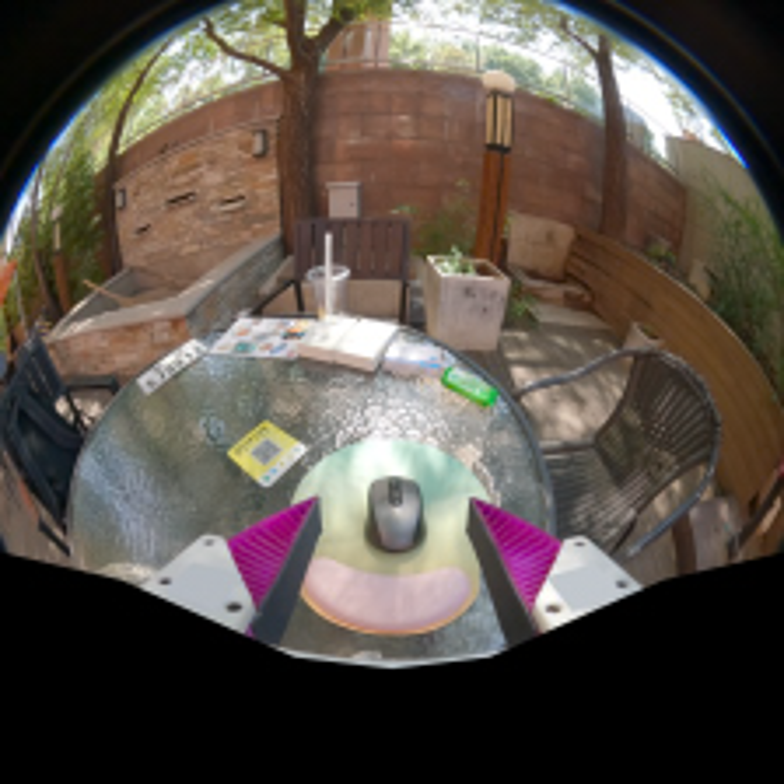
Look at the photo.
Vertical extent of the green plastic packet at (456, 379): 2.0cm
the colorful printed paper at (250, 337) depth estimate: 60.1cm
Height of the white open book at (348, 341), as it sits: 3.3cm
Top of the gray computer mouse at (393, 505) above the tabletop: 3.8cm
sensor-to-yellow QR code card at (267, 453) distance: 38.2cm
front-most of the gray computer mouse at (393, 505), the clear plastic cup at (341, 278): The gray computer mouse
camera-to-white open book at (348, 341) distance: 54.7cm
